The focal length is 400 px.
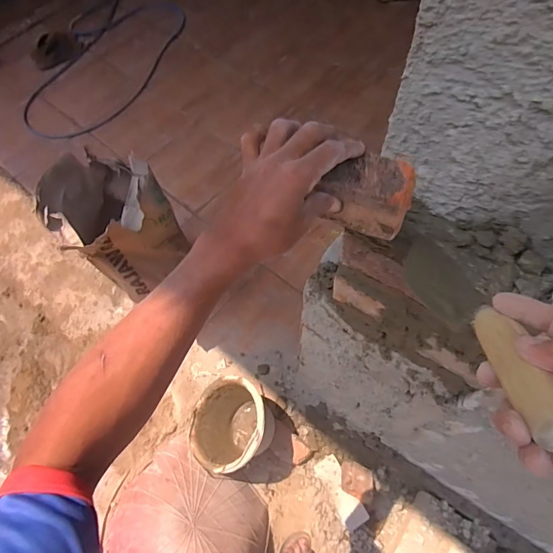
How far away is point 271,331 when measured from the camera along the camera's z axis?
57.06 inches

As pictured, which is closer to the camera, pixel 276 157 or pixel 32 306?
pixel 276 157

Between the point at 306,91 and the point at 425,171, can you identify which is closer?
the point at 425,171

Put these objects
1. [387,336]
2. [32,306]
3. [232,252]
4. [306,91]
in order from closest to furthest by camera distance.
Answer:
[232,252] → [387,336] → [32,306] → [306,91]

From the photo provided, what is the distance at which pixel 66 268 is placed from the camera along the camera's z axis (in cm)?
159.7

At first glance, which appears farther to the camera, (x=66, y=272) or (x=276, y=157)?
(x=66, y=272)

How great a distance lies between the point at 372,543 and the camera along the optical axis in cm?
116.9

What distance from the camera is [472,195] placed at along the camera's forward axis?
0.42 metres

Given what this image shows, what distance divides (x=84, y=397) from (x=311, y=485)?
3.632 feet

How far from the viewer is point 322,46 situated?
2.08 metres

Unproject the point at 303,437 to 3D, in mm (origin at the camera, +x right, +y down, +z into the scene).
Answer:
(87, 509, 1264)

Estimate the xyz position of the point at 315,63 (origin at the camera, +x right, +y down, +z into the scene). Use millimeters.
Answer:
(197, -1076, 2021)

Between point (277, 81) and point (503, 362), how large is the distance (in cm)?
196.8

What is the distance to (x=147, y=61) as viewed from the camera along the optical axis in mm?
1996

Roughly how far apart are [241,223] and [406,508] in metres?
1.19

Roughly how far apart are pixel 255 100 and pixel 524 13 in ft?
5.78

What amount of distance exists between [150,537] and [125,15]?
2.35 m

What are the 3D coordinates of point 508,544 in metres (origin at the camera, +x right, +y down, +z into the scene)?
(0.618, 0.715, 1.067)

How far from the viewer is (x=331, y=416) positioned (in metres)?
1.28

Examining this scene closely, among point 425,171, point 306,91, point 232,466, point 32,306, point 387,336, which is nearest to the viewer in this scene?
point 425,171

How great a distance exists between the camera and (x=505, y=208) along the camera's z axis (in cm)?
40.2

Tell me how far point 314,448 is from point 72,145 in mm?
1663

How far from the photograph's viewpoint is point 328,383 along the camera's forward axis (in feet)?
3.58
